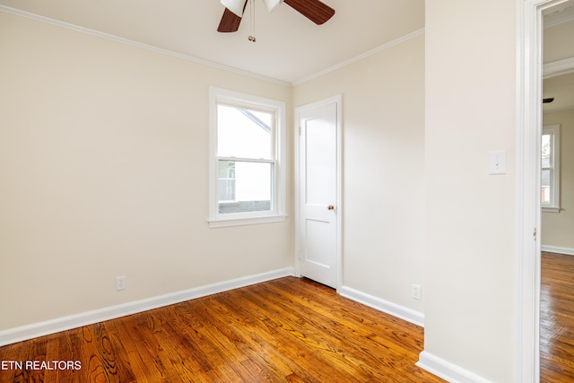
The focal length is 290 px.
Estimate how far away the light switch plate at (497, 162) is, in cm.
160.0
